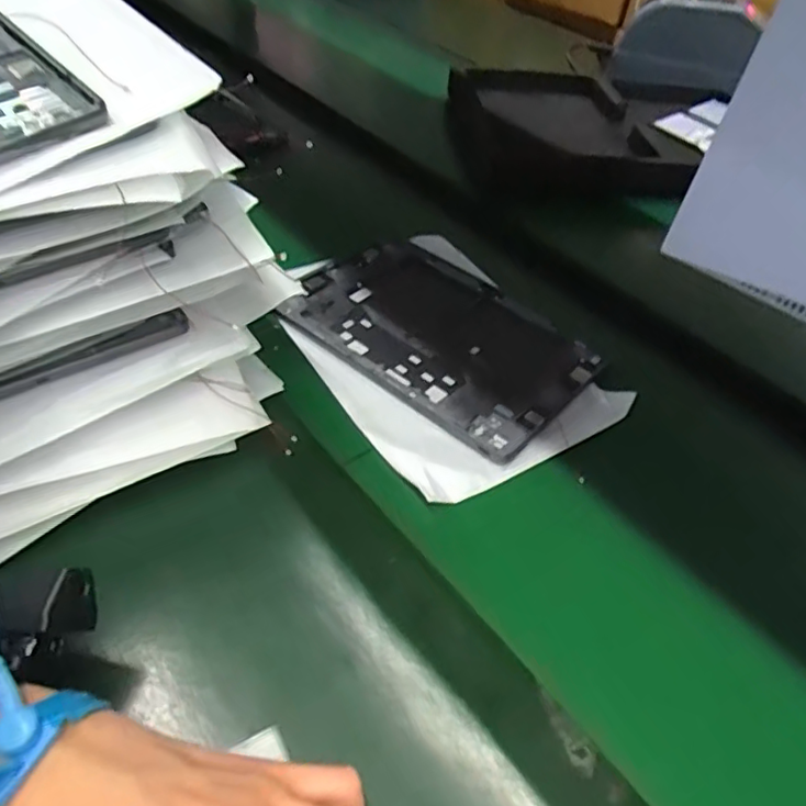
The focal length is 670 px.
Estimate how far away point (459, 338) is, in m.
0.55
